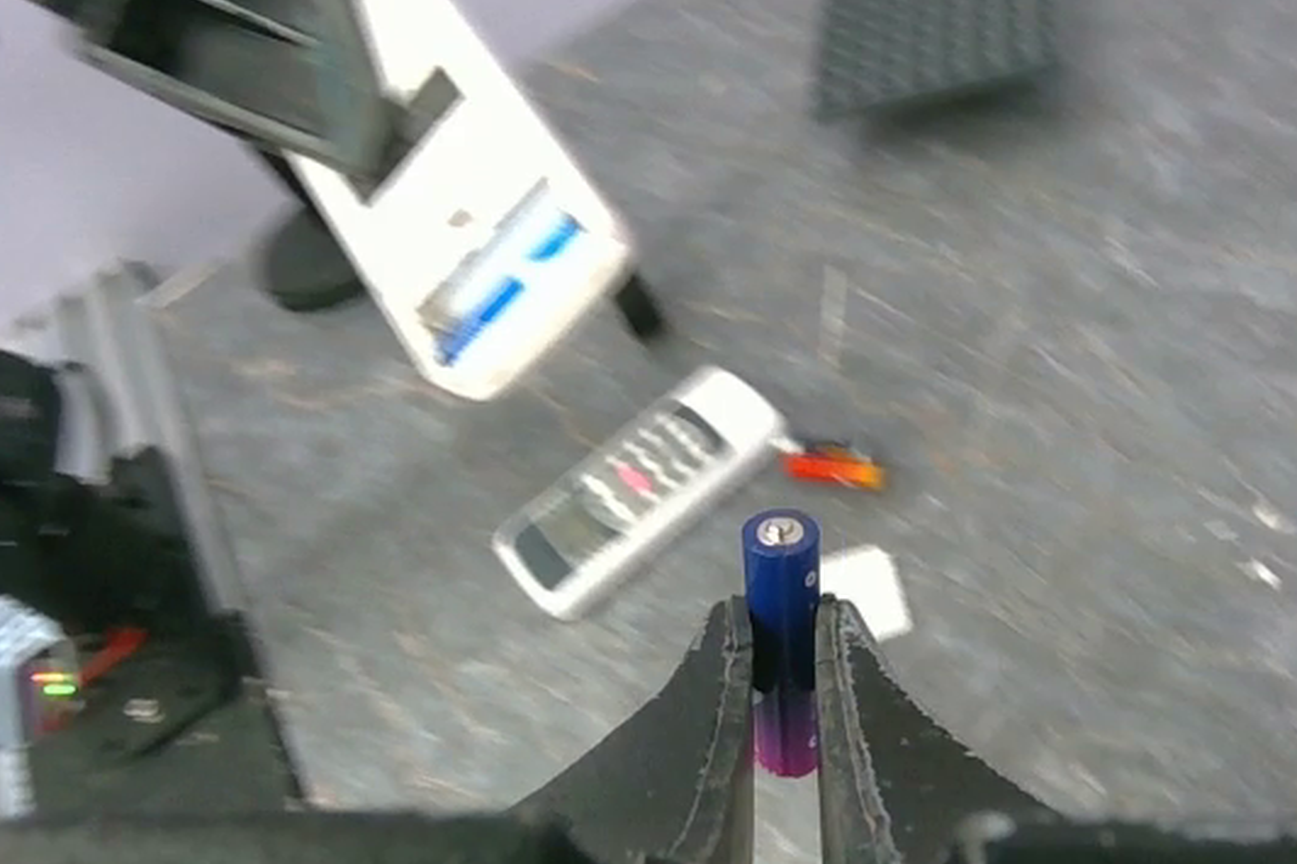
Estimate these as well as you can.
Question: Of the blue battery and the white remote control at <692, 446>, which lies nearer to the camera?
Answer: The blue battery.

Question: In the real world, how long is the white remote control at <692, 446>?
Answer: About 13.4 cm.

